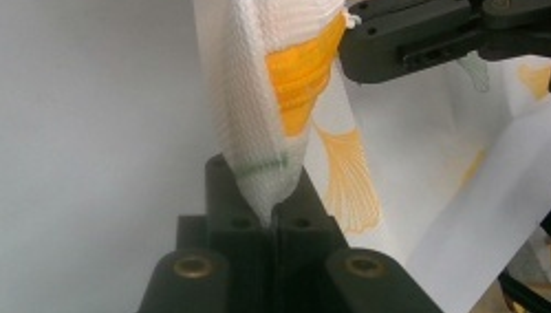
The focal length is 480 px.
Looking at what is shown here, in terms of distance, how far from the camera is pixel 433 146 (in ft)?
0.863

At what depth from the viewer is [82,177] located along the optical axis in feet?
0.478

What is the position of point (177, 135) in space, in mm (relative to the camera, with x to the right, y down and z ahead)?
(-36, -8, 170)

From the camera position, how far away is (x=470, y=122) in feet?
0.946

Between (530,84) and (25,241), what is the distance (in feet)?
1.052

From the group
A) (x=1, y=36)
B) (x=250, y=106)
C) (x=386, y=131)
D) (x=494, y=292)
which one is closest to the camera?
(x=250, y=106)

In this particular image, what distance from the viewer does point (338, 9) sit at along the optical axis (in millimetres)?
124

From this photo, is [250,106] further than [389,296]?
Yes

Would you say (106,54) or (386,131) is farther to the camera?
(386,131)

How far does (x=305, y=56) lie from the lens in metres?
0.099

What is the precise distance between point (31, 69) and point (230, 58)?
0.084 m

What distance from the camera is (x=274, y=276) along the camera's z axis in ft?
0.274

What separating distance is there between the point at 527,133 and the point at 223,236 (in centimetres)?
29.9

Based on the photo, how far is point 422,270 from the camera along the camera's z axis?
0.803 ft

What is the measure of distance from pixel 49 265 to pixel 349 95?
0.151 m

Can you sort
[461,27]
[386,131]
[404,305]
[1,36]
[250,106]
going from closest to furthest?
[404,305]
[250,106]
[1,36]
[461,27]
[386,131]

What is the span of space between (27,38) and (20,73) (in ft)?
0.039

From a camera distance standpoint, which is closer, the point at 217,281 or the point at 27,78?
the point at 217,281

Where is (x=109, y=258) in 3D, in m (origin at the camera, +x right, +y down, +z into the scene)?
(-0.054, 0.033, 0.147)

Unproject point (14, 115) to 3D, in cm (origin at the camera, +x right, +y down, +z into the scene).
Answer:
(-7.9, -1.2, 13.5)

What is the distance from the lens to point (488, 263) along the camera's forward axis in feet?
0.919

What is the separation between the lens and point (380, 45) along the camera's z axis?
0.531ft
